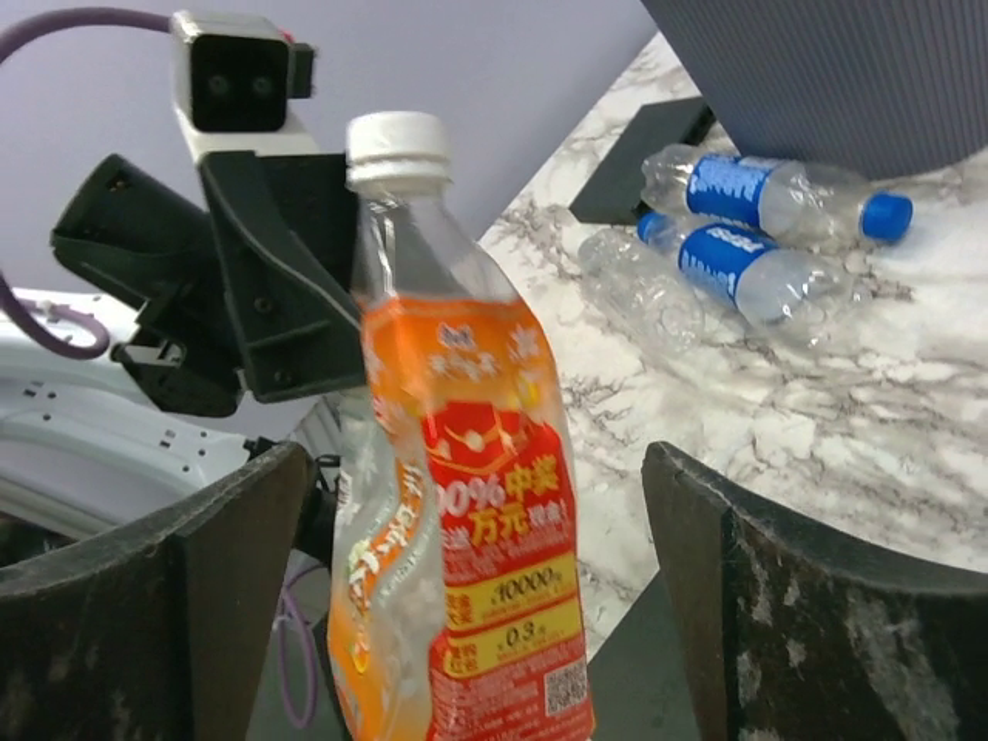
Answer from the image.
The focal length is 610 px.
Q: State whether the gripper appears to the left or right of the blue-labelled bottle located at 791,294 in the photo.
A: left
Q: If the gripper wants to steer clear of the blue-capped bottle located at 805,204, which way should it move laterally?
A: left
Q: Advancing 450 millimetres: do the gripper fingertips pass the blue-labelled bottle located at 791,294? Write 1 for yes and 0 for no.
A: 1
